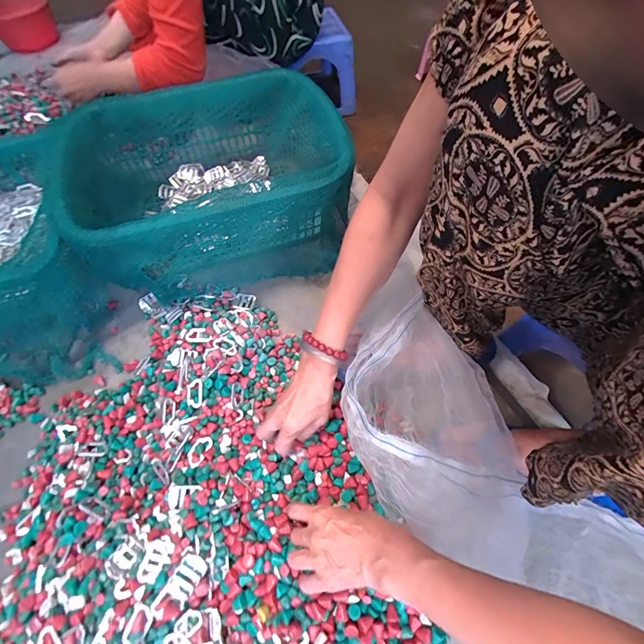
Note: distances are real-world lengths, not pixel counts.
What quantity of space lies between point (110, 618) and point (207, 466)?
0.168 metres

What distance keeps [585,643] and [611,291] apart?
0.897 feet

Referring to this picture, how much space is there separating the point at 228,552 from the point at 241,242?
46.7 centimetres

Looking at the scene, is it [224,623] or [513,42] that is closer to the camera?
[513,42]

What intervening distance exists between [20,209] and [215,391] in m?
0.512

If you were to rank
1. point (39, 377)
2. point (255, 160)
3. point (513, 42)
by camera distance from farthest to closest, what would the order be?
point (255, 160)
point (39, 377)
point (513, 42)

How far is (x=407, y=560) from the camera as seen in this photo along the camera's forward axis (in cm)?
31.1

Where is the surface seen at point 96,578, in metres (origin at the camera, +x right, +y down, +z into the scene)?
(-0.246, 0.280, 0.384)

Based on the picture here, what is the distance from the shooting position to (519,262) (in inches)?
9.87

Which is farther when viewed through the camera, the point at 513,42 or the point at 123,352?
the point at 123,352

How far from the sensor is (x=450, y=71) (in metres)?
0.239

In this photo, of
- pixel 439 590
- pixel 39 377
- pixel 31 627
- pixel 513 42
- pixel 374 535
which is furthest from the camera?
pixel 39 377

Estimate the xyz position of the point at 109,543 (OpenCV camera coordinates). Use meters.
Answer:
(-0.244, 0.255, 0.404)

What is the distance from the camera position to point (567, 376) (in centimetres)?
69.0

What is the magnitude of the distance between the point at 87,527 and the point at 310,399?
29.3 cm

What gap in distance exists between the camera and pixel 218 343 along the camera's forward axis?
539mm

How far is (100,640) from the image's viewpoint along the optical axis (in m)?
0.364

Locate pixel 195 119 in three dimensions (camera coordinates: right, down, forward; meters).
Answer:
(-0.239, -0.381, 0.663)

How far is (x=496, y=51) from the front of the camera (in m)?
0.178

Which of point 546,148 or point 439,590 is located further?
point 439,590

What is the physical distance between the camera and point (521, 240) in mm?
232

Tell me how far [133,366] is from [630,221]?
0.595 metres

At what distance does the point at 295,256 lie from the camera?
2.279 ft
